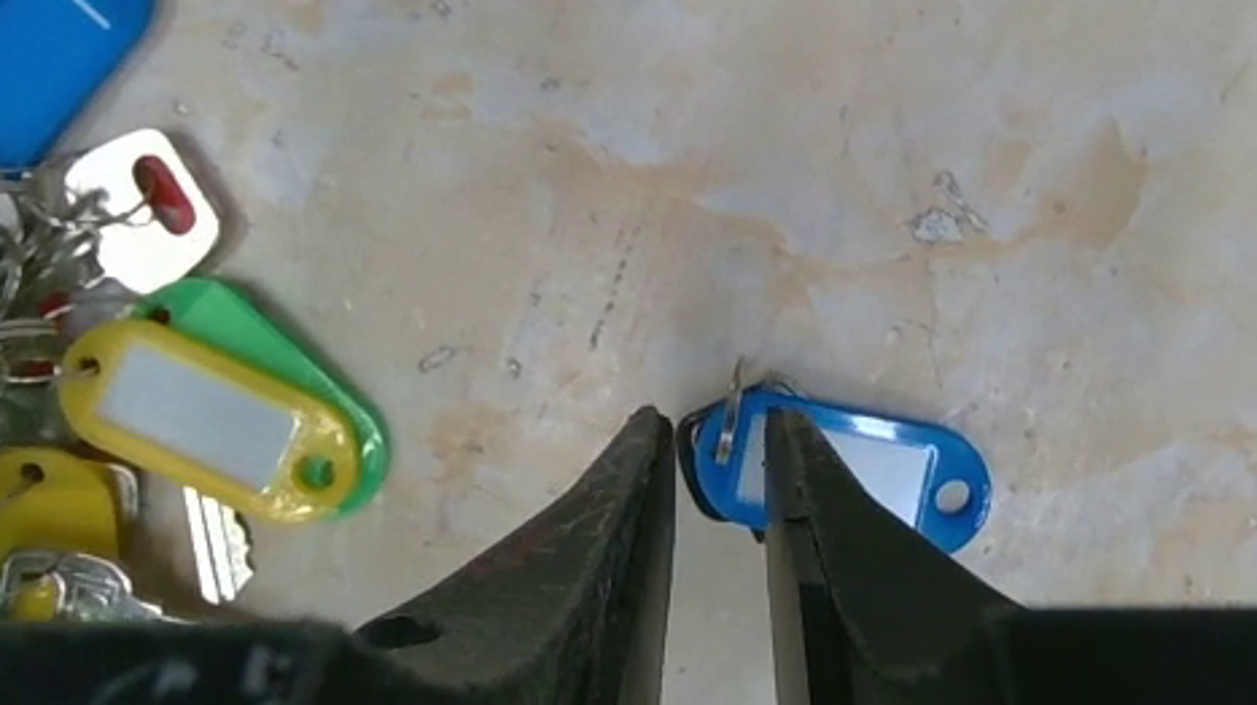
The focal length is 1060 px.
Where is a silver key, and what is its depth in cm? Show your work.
Location: (222, 544)
Endpoints: (214, 499), (231, 600)
Apparent size = sqrt((231 - 214)**2 + (600 - 499)**2) = 102 px
Actual size ~ 1.7 cm
Depth = focal length * actual size / apparent size = 1060 * 1.7 / 102 = 17.7 cm
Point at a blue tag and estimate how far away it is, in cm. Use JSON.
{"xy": [71, 6], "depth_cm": 16.9}
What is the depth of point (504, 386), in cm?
17.6
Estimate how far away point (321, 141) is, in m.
0.175
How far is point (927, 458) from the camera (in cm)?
17.4
